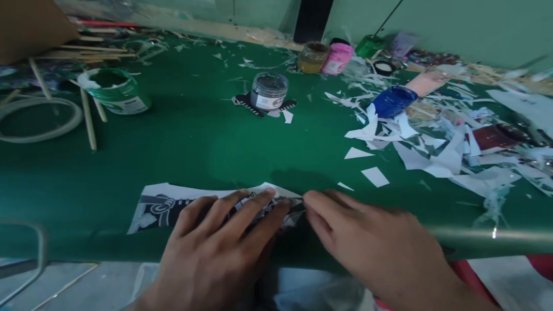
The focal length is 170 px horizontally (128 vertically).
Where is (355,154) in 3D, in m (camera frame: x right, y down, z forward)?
(0.117, -0.003, 0.263)

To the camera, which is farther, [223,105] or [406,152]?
[406,152]

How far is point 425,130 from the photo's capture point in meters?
0.33

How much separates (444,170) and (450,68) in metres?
0.45

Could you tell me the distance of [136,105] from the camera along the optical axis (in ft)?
0.68

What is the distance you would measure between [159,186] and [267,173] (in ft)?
0.40

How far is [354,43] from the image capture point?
1.485 ft

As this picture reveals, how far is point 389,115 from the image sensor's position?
327mm

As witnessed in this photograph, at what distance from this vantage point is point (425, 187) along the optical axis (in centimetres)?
25.6

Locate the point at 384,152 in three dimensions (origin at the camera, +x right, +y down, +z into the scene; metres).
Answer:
(0.169, -0.006, 0.278)

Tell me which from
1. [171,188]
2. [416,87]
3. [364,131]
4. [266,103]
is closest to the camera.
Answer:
[171,188]

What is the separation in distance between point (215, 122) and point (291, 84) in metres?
0.19

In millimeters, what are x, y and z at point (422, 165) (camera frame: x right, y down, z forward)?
(215, 19, 267)

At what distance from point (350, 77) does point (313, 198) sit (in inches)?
15.03

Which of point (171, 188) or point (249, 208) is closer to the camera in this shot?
point (249, 208)

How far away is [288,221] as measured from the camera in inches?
7.51

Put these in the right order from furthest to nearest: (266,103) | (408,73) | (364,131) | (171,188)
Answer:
(408,73), (364,131), (266,103), (171,188)

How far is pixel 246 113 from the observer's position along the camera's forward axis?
260mm

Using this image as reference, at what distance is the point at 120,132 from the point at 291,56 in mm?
391

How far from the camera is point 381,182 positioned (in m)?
0.24

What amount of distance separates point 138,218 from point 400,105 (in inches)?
16.63

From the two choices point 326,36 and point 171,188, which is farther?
point 326,36

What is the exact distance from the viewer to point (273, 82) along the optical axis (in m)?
0.25
